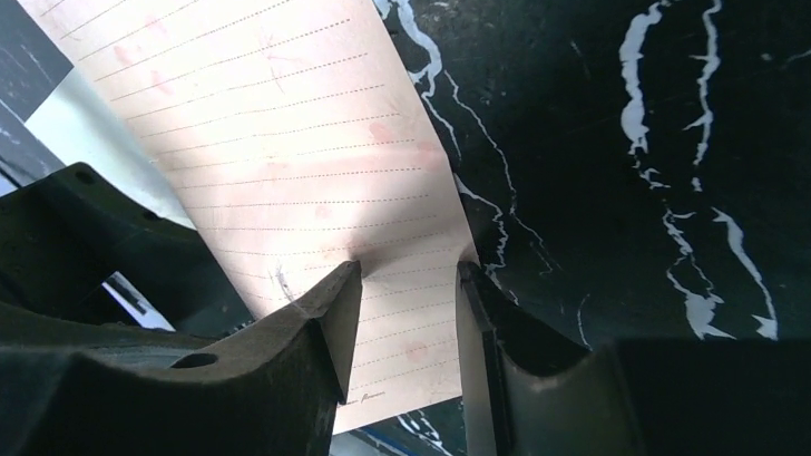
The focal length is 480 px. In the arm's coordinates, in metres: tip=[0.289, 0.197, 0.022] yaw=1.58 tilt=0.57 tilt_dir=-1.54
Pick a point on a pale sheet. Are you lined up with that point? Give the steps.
Pale sheet: at (224, 38)
Going straight down, the gripper lands at: (412, 261)
Error right in the image ≈ -0.056 m
Error up in the image ≈ 0.059 m
Image right, in the arm's axes = (cos(yaw), sin(yaw)) = (cos(1.58), sin(1.58)) = (-0.009, 1.000)
Image up, in the arm's axes = (-sin(yaw), cos(yaw)) = (-1.000, -0.009)
Move = error right × image right + error up × image up = -0.056 × (-0.009, 1.000) + 0.059 × (-1.000, -0.009) = (-0.058, -0.057) m
Target = tip + move = (0.289, 0.197) + (-0.058, -0.057) = (0.231, 0.140) m
Distance to move = √((-0.058)² + (-0.057)²) = 0.081 m
Lined up (within 0.02 m)? 0.081 ≥ 0.02, so no
